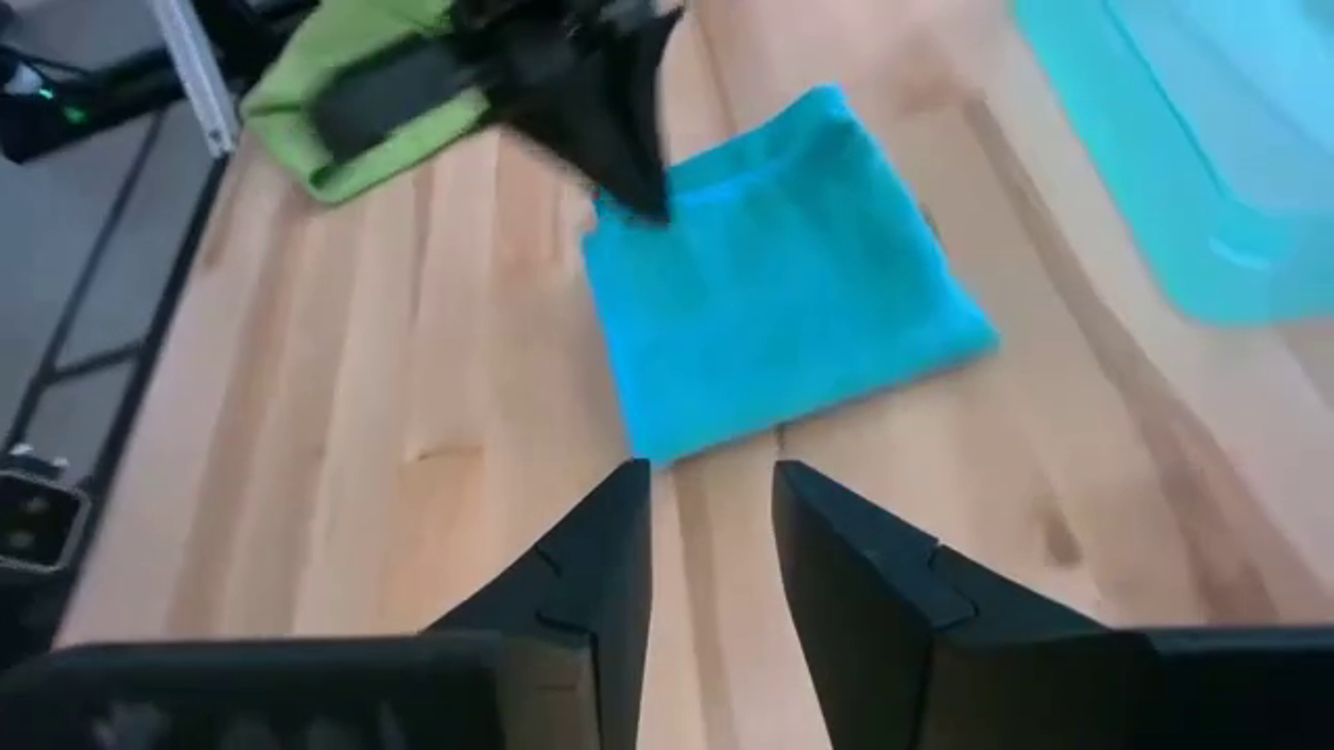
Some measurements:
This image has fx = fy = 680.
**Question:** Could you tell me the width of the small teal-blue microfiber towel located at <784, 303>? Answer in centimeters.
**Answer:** approx. 14.4cm

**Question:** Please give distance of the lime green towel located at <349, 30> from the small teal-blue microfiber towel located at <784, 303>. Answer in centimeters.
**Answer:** approx. 39.9cm

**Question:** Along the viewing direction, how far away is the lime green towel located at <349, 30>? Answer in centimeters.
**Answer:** approx. 47.9cm

